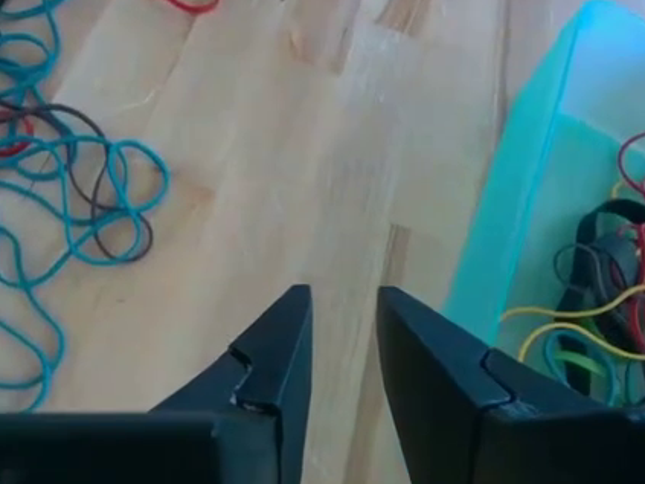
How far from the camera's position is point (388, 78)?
11.34 inches

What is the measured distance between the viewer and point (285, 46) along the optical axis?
0.278 meters

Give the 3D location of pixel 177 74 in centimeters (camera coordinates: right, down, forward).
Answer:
(-7.5, -8.7, 25.4)

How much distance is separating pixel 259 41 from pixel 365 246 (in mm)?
130

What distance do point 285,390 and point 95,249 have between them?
0.580 ft

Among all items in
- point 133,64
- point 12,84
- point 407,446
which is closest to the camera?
point 407,446

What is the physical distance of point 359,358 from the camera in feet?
0.741

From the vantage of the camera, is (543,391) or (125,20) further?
(125,20)

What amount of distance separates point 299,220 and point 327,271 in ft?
0.092

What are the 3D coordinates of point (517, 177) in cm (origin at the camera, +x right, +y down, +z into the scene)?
(8.8, -2.9, 22.6)

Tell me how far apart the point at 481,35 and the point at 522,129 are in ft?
0.321

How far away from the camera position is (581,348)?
239 mm

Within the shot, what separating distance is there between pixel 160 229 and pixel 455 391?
18.1 cm

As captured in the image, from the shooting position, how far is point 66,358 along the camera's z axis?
0.643 feet

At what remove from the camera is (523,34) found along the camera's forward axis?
13.02 inches

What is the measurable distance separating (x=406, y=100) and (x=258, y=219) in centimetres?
11.7

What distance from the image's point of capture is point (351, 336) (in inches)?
9.00

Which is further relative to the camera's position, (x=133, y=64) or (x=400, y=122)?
(x=400, y=122)

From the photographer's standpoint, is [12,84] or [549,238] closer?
[12,84]

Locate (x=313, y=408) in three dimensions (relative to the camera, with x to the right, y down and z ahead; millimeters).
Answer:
(-4, 70, 213)

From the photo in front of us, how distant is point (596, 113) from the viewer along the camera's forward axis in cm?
30.9

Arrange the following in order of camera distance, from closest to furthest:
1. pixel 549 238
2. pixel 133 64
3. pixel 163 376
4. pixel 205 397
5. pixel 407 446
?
pixel 205 397 → pixel 407 446 → pixel 163 376 → pixel 133 64 → pixel 549 238

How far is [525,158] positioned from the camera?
22.9cm
